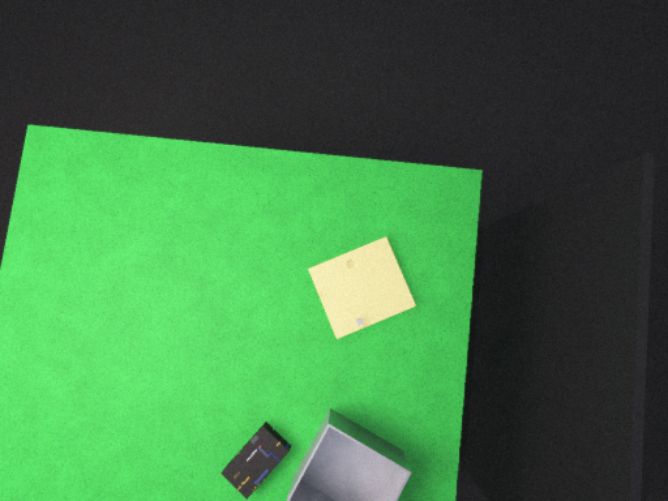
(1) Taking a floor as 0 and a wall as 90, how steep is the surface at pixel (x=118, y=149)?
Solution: 0°.
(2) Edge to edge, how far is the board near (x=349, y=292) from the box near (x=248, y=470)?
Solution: 24.3 cm.
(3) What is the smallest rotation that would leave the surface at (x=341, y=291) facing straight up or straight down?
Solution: 0°.
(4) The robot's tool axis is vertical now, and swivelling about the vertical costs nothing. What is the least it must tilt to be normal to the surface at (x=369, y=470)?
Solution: 0°.
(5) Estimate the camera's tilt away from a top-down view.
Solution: 6°.
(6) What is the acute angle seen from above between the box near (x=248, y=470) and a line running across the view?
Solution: 48°.
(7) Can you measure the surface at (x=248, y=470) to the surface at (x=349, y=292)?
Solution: 43.7 cm.
